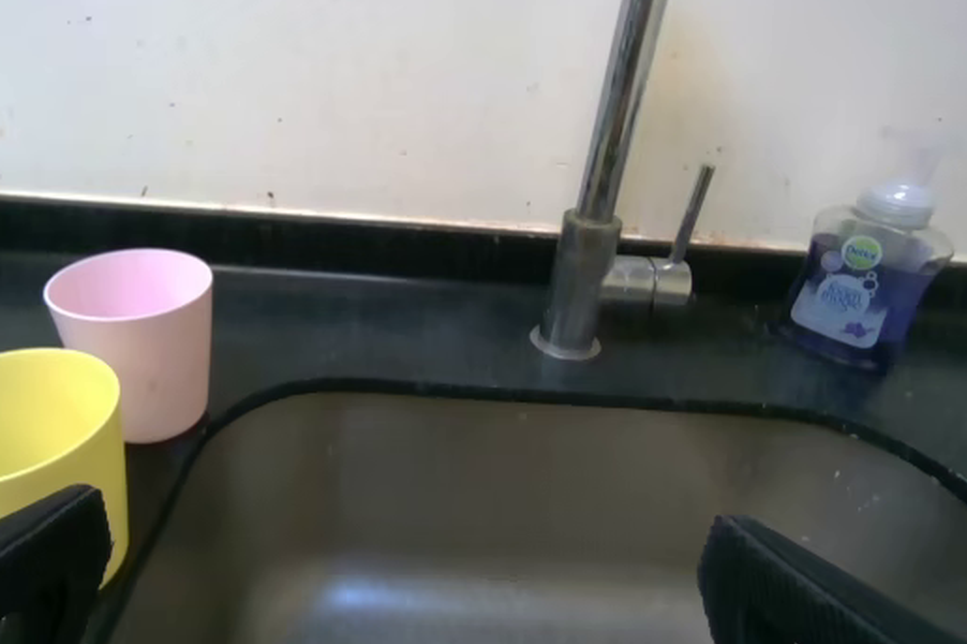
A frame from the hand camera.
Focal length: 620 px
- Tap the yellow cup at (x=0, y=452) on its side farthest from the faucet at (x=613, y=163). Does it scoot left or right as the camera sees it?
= right
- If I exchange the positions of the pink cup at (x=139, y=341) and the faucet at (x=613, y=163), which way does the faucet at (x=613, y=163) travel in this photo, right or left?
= left
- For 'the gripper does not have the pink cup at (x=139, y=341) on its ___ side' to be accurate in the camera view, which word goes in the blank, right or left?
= right
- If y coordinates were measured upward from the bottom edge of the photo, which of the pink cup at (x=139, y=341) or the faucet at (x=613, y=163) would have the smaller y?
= the pink cup
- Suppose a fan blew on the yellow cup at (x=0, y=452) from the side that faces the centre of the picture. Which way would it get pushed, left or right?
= left
